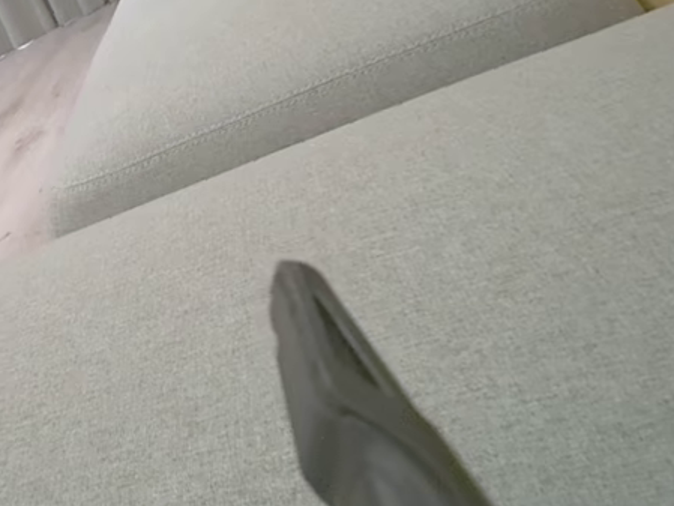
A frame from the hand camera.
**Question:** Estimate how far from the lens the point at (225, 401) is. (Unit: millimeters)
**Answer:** 278 mm.

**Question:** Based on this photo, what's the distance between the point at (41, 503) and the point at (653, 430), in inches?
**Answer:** 7.7 in.

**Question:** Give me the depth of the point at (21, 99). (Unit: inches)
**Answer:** 102.7 in.

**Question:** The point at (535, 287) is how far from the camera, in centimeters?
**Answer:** 28.6 cm.

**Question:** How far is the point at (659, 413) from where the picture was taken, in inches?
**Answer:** 9.2 in.

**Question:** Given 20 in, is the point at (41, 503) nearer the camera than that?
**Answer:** Yes.

